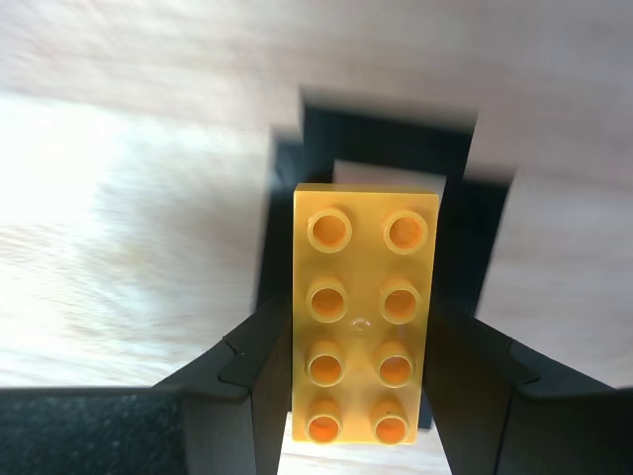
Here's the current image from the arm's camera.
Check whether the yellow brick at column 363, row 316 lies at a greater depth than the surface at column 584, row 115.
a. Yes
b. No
b. No
